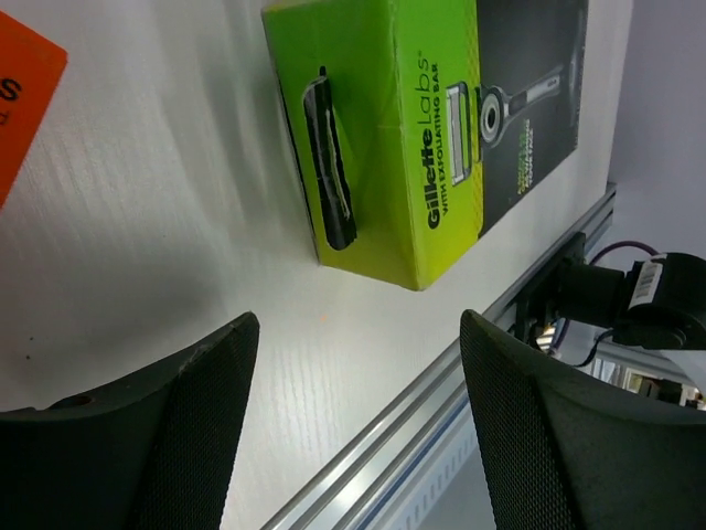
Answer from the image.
Seen from the camera, would moving leftward make the gripper's sideways miss of the orange pack near (x=33, y=61) worse? Answer: No
Which of the orange pack near (x=33, y=61) or the lime-green pack near (x=386, y=94) does not have the other one to its left, from the camera's view? Answer: The orange pack
